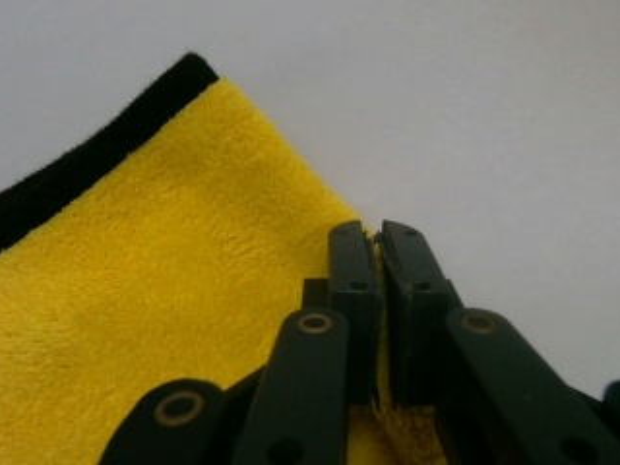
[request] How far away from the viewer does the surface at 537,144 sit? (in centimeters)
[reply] About 13.7cm.
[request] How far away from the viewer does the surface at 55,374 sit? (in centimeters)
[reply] Somewhere near 9.6cm.
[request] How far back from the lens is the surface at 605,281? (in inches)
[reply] Approximately 4.7in.
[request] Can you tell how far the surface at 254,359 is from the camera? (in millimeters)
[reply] Its depth is about 98mm.
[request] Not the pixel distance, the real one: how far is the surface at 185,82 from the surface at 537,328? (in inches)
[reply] Roughly 5.0in in a straight line.
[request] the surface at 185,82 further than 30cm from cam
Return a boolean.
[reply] false
